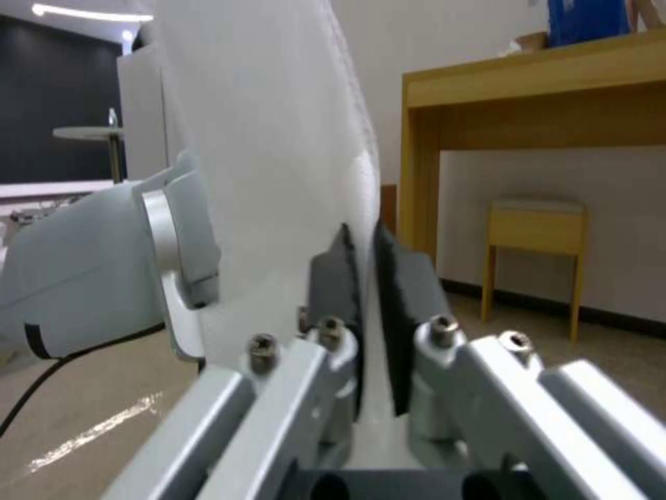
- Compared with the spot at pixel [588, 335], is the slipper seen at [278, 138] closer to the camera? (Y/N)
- Y
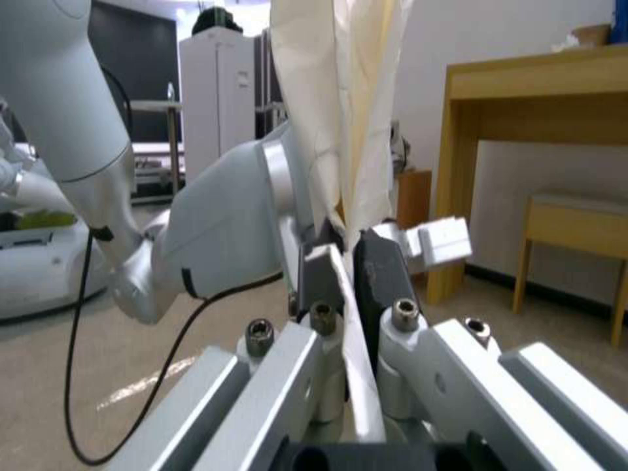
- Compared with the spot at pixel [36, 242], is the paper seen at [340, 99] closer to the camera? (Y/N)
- Y
